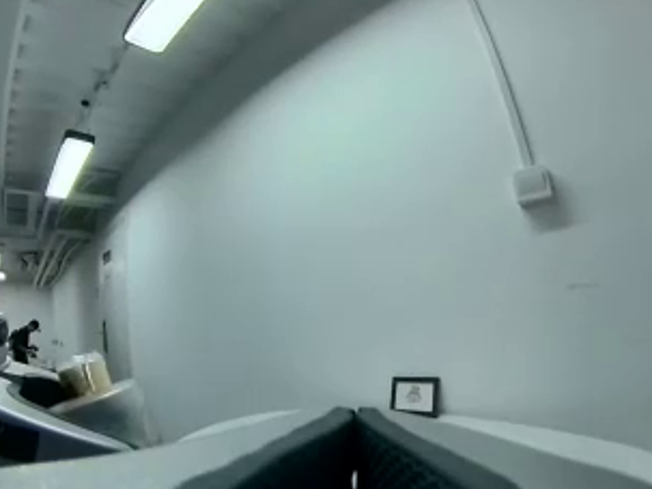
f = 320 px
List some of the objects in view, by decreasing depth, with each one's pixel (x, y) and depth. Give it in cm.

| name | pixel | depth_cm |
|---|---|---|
| rectangular ceiling light | [76, 147] | 169.0 |
| small black picture frame | [409, 395] | 90.7 |
| white electrical box | [532, 184] | 73.6 |

